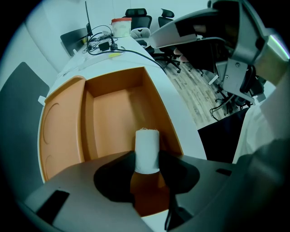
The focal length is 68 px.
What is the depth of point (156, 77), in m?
0.194
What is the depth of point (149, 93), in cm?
13.7
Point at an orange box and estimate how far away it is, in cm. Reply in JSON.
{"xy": [158, 109], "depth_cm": 11.5}
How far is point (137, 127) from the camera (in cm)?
13.4
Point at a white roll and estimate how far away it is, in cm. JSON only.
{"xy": [147, 144], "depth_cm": 9.3}
